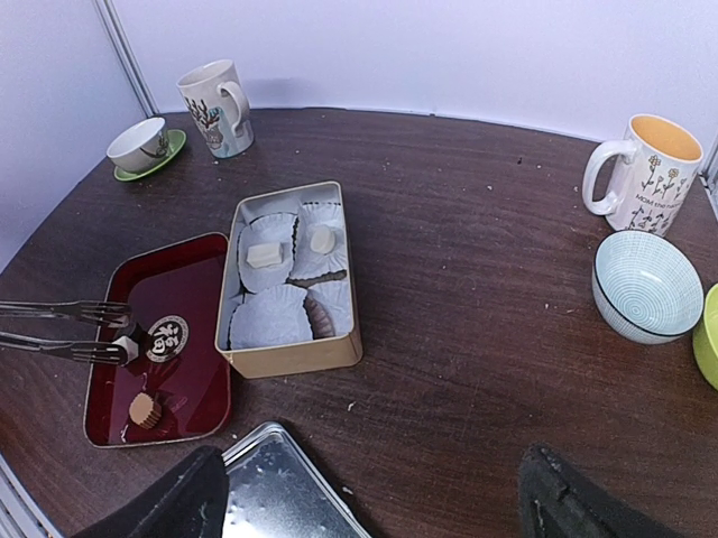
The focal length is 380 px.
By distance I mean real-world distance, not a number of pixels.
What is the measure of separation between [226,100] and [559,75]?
482 millimetres

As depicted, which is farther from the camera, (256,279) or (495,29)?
(495,29)

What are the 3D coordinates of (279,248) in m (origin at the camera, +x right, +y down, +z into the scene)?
(-0.088, -0.019, 0.387)

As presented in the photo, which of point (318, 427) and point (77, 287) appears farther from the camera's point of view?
point (77, 287)

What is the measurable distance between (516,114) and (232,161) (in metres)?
0.449

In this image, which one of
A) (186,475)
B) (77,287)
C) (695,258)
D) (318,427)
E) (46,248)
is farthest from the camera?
(46,248)

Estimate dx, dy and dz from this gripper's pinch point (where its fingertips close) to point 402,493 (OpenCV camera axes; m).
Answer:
(0.025, 0.109, 0.149)

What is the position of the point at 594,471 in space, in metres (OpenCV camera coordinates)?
(0.174, 0.155, 0.223)

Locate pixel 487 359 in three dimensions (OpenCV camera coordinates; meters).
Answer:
(0.102, 0.077, 0.300)

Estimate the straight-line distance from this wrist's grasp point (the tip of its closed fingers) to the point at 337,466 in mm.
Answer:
195

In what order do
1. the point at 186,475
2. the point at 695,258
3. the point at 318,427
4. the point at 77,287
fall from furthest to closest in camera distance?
the point at 77,287
the point at 695,258
the point at 318,427
the point at 186,475

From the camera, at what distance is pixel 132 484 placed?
25.6cm

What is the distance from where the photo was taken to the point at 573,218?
1.268 feet

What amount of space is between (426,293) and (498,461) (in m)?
0.166

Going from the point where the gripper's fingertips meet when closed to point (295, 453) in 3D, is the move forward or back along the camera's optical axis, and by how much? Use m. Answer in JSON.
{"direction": "forward", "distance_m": 0.174}

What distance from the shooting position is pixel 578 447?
0.238 metres

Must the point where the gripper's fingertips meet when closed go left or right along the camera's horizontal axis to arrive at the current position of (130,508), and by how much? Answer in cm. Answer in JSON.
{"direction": "left", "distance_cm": 5.0}

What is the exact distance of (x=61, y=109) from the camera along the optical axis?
1.896 feet

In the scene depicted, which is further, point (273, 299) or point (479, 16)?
point (479, 16)

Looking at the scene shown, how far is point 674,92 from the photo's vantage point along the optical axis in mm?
380

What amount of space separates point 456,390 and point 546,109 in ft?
1.479

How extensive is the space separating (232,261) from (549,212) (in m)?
0.347

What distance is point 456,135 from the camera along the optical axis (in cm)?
52.0

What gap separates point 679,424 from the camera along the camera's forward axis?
225 mm

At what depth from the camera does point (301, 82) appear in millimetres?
626

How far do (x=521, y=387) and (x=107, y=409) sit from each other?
388mm

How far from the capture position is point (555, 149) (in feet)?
1.547
